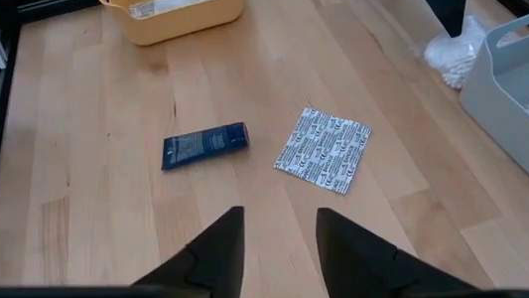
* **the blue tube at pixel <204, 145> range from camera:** 35.9 centimetres
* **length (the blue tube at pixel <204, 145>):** 10.2 centimetres
